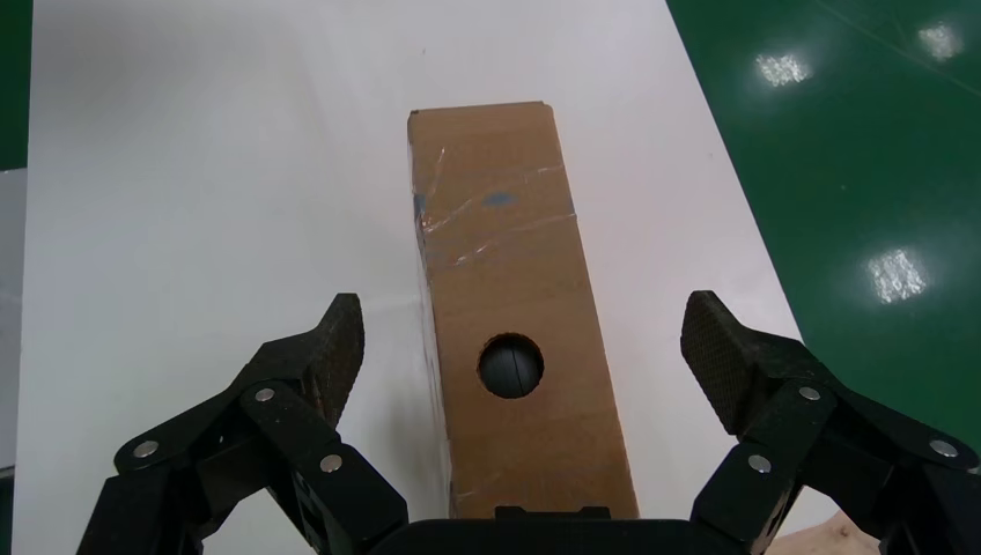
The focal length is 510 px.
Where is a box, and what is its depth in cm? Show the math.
Location: (509, 312)
Opposite edges: (434, 324), (593, 306)
Size in the image = sqrt((593 - 434)^2 + (324 - 306)^2) = 160 px
True size ≈ 4.8 cm
Depth = focal length * true size / size in the image = 510 * 4.8 / 160 = 15.3 cm
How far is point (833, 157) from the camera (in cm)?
44.1
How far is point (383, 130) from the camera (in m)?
0.419
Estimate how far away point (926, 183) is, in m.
0.438
